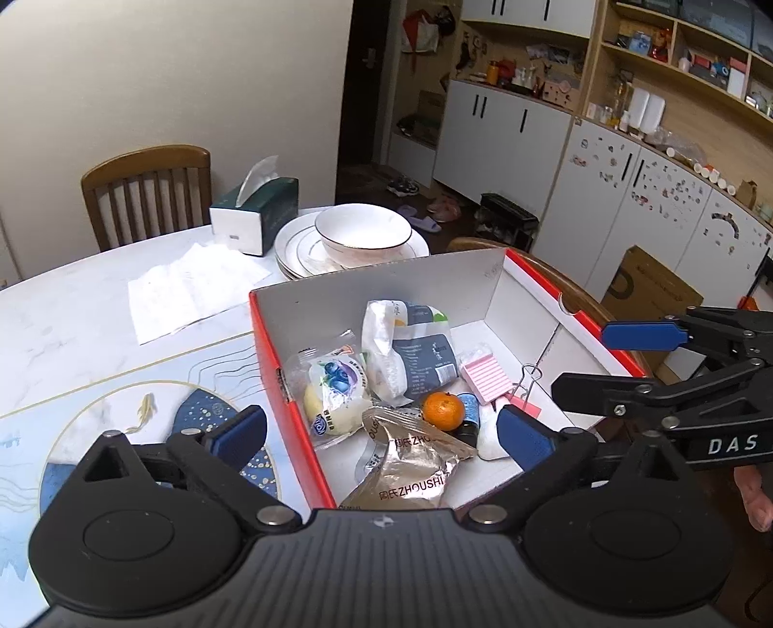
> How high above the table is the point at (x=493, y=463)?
Approximately 0.0 centimeters
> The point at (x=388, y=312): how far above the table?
Approximately 8.9 centimeters
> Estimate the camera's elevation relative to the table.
Approximately 28.6 centimeters
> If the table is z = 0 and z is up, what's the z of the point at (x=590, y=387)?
Approximately 17.7 centimeters
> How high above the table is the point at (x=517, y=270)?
Approximately 9.1 centimeters
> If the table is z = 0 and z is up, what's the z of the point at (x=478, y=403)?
Approximately 1.9 centimeters
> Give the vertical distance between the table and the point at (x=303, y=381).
Approximately 3.9 centimeters
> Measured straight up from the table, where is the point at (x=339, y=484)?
Approximately 0.0 centimeters
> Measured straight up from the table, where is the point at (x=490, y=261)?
Approximately 8.9 centimeters
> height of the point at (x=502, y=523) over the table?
Approximately 22.1 centimeters
